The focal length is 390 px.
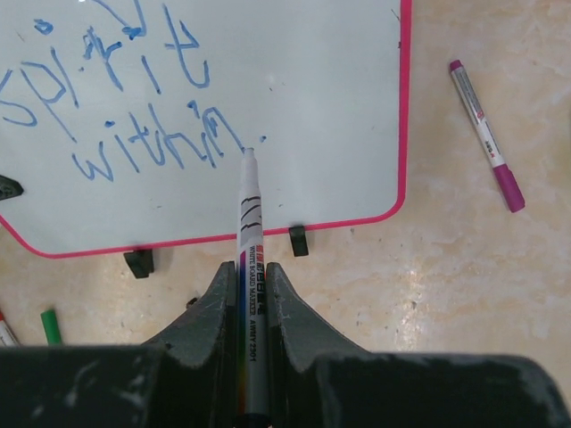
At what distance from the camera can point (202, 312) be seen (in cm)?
9.3

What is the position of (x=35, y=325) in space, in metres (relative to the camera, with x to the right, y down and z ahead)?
(-0.258, 0.115, 0.381)

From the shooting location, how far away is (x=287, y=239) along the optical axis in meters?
0.356

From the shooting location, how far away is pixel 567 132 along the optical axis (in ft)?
1.102

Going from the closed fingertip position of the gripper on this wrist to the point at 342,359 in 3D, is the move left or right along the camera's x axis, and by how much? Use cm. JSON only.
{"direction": "right", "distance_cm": 1.6}

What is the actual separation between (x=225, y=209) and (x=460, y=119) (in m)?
0.221

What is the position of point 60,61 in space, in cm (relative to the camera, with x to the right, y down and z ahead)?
(-13.8, -9.3, 22.9)

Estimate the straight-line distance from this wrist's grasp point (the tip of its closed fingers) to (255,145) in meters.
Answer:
0.138

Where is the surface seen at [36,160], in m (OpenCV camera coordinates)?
(-0.190, -0.040, 0.283)

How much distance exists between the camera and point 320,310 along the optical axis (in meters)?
0.351

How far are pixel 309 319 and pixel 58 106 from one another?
24.4 cm

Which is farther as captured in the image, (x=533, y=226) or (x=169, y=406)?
(x=533, y=226)

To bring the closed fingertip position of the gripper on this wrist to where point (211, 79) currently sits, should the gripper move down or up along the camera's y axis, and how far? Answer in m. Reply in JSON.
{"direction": "up", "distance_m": 0.104}

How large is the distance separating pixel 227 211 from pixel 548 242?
0.884ft

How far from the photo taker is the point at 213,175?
287 mm

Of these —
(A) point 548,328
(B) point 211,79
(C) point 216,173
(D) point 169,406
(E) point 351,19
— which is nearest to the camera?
(D) point 169,406

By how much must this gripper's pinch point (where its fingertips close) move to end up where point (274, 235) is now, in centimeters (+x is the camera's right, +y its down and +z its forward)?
(0.1, -0.1, 21.0)

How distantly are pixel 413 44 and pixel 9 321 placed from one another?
19.07 inches

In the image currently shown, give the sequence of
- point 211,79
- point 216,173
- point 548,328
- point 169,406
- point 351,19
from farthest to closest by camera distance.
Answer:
point 548,328 → point 216,173 → point 211,79 → point 351,19 → point 169,406

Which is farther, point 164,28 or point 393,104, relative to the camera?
point 393,104

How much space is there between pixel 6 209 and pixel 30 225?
0.075 ft

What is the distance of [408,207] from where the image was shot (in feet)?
1.140

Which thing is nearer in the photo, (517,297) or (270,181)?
(270,181)

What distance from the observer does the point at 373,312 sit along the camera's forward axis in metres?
0.345

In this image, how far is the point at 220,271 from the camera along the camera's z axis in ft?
0.421

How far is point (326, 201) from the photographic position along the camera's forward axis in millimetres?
301

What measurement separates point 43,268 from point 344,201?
31.4 cm
